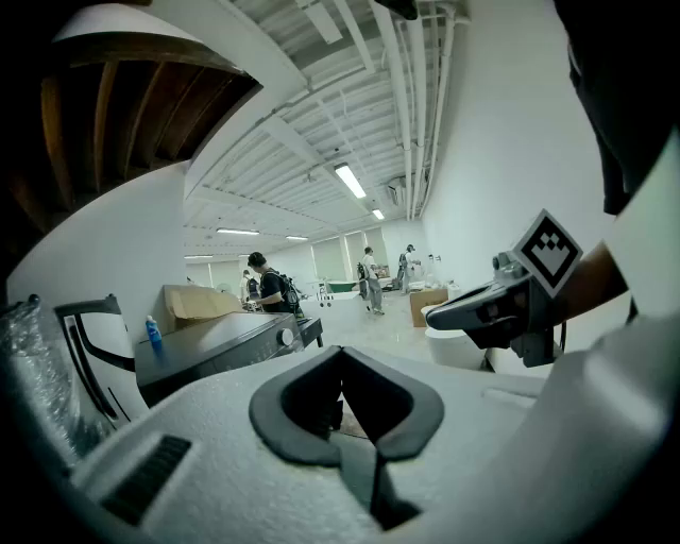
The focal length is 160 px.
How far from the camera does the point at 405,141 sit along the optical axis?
1529 mm

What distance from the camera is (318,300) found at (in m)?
3.790

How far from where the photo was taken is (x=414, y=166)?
2.341m

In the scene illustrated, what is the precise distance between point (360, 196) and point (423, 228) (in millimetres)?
2633

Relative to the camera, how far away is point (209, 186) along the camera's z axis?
79.05 inches

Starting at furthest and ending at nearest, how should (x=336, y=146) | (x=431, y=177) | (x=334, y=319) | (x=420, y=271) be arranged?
(x=420, y=271)
(x=334, y=319)
(x=431, y=177)
(x=336, y=146)

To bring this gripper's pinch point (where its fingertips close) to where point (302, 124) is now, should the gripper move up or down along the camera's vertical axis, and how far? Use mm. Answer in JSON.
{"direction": "up", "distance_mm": 1700}

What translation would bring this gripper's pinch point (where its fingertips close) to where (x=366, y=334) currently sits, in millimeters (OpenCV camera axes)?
(457, 1164, 2721)

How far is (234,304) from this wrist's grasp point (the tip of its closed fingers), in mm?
1413

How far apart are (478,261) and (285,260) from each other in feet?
17.535

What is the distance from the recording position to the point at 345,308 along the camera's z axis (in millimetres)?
3486

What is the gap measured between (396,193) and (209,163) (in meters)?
3.492

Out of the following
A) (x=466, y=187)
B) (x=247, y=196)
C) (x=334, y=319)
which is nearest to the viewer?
(x=466, y=187)

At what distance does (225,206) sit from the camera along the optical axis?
9.304 feet

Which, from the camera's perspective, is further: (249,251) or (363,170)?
(249,251)

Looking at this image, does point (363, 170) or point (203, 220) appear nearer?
point (363, 170)

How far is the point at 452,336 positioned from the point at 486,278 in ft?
2.525

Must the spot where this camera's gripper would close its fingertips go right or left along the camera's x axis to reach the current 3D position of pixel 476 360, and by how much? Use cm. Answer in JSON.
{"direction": "right", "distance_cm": 135.2}

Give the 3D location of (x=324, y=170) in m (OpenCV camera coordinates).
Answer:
(-0.237, -1.430, 2.117)

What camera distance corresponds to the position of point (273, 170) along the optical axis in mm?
2180

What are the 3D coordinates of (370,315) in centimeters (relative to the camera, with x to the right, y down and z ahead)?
(71.5, 113.4, 379.1)

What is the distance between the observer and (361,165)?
7.686 ft

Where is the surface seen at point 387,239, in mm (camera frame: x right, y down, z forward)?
(1438, -904, 4830)

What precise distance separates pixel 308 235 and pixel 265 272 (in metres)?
3.503

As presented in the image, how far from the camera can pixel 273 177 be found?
7.834 feet

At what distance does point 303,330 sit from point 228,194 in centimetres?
279.9

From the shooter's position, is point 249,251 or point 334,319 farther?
point 249,251
